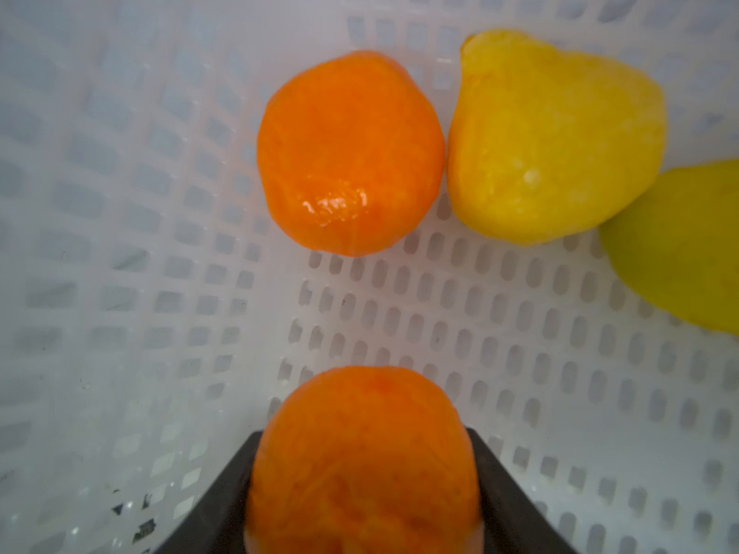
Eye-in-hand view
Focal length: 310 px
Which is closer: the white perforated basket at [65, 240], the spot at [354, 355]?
white perforated basket at [65, 240]
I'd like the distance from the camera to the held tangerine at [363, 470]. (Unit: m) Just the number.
0.066
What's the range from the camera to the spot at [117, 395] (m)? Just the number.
0.086
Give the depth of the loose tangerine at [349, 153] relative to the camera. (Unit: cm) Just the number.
8.4
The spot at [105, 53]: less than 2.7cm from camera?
nope
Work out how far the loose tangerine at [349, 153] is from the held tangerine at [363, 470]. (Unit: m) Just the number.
0.071
